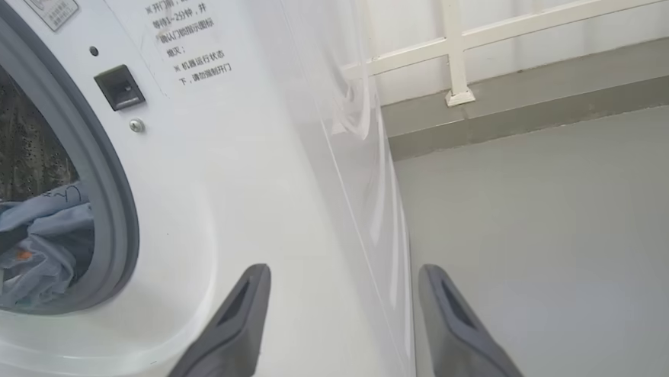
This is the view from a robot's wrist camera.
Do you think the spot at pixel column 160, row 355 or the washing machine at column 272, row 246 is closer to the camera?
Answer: the washing machine at column 272, row 246
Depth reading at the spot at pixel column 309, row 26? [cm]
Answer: 23.7 cm
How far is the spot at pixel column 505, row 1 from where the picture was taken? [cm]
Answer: 81.5 cm
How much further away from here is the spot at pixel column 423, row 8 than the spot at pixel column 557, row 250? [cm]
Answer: 26.2 cm
